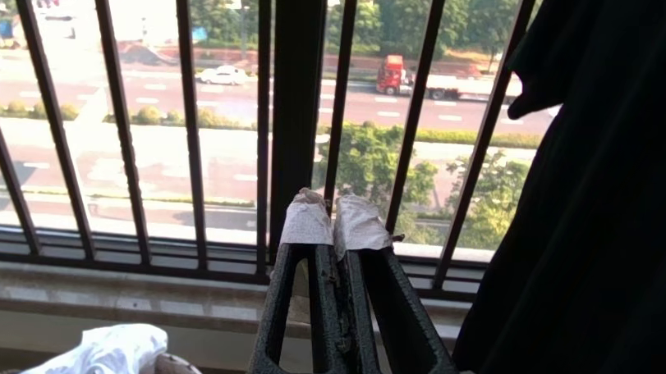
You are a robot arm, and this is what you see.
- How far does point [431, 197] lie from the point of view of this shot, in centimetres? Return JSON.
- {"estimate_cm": 108.1}
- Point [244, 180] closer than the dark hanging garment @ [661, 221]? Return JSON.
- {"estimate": false}
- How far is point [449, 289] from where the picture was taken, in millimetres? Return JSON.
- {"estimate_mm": 1178}
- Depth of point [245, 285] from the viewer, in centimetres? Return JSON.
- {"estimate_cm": 120.6}
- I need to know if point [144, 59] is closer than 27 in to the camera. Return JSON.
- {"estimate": false}
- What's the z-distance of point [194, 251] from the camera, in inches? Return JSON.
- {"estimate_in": 46.9}
